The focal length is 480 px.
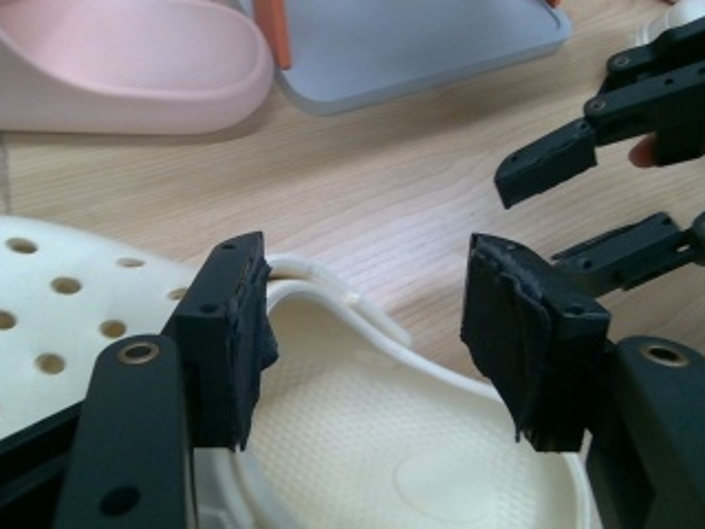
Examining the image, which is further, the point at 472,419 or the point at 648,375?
the point at 472,419

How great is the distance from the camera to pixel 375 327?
17.8 centimetres

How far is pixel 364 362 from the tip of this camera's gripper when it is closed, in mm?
82

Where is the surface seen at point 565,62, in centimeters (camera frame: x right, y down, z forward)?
(16.2, -15.4, 37.6)

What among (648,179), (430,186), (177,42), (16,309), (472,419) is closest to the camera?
(16,309)

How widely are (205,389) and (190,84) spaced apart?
0.696 feet

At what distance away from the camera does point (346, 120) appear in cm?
29.6

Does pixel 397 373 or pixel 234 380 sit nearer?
pixel 234 380

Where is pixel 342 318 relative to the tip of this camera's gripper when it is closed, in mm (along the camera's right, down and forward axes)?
(-6, 17, 56)

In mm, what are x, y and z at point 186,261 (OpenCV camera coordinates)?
(-82, -2, 231)

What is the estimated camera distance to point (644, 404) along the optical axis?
6.3cm

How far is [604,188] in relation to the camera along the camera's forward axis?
0.327 m

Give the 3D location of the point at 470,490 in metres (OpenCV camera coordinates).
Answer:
(0.044, 0.086, 0.184)

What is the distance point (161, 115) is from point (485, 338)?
8.33 inches

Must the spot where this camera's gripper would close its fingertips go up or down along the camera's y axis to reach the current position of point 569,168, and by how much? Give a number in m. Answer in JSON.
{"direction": "up", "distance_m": 0.041}

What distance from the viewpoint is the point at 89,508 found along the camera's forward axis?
4.6cm

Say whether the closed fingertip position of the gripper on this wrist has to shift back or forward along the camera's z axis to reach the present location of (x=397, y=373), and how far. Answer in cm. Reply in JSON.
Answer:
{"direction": "forward", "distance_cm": 7.5}

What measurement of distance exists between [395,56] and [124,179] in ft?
0.624

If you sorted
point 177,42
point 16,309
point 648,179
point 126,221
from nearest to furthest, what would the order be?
point 16,309, point 126,221, point 177,42, point 648,179

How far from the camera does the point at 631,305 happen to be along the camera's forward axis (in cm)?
29.0

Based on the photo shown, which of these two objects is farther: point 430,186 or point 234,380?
point 430,186

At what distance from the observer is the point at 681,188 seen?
346mm

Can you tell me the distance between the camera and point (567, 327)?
2.91 inches

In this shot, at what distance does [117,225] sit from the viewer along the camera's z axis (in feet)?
0.751

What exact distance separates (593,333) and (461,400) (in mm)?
125

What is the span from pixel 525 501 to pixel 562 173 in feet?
0.423

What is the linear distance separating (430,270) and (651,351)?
0.193 metres
